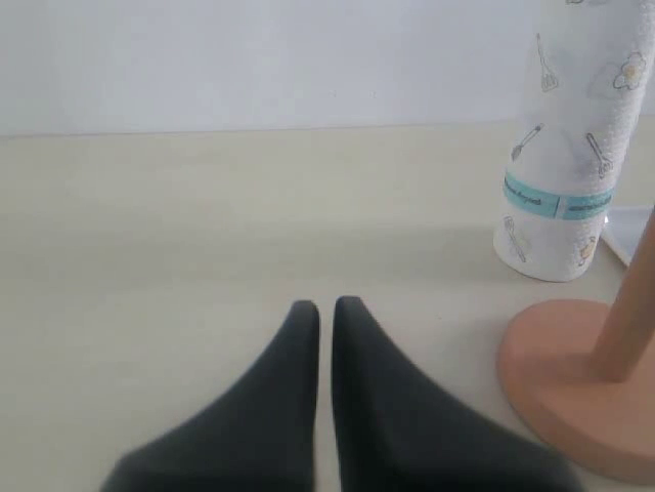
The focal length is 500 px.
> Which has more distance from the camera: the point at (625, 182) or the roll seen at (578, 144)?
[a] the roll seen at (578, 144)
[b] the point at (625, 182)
b
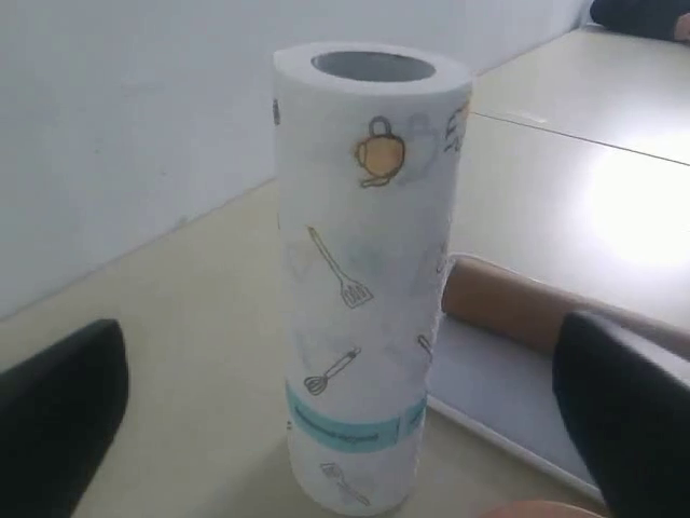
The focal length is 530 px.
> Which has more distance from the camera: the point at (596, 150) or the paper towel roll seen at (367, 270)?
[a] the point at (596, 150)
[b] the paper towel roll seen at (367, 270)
a
